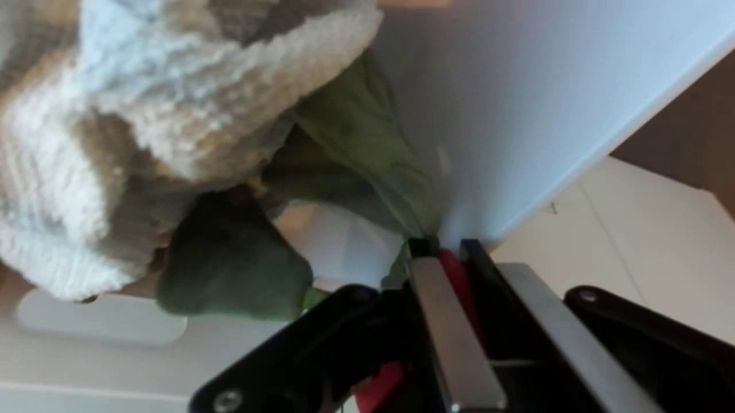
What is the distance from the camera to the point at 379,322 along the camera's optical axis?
0.382 ft

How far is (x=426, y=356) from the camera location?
90mm

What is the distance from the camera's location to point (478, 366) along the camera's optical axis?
0.083m

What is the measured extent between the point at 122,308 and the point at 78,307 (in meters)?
0.026

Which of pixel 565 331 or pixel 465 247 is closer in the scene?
pixel 565 331

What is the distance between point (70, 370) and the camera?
26.6 centimetres

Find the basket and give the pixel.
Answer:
(517,114)

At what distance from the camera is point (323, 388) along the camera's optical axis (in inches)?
3.88

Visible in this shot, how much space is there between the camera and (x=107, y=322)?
11.50 inches

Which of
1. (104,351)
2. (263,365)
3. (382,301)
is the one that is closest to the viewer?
(263,365)

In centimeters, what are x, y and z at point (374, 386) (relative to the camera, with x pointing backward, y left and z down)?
(-11.9, -0.1, 5.0)

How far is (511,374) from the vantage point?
0.089 metres

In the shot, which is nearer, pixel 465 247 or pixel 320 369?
pixel 320 369

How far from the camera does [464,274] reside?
0.135 m

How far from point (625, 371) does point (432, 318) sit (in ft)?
0.130

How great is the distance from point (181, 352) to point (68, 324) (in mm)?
74

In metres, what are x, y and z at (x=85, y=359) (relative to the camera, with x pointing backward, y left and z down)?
(-0.274, 0.184, 0.098)
